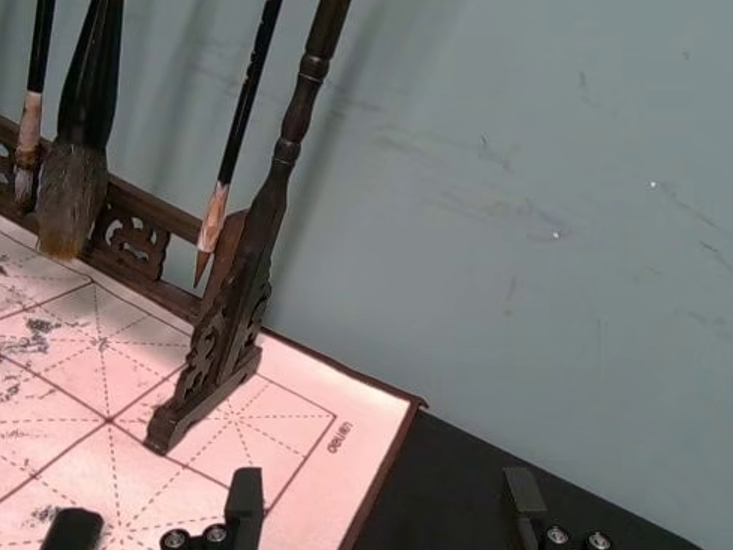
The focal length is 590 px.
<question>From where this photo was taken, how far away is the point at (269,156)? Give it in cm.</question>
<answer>41.0 centimeters</answer>
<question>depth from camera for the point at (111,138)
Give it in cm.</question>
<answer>43.6 centimeters</answer>
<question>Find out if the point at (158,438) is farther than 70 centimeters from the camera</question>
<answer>no</answer>
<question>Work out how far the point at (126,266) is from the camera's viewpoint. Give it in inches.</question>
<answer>13.1 inches</answer>
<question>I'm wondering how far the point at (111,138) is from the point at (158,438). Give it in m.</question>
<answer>0.244 meters</answer>
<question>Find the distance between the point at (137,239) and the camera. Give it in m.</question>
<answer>0.328 meters</answer>
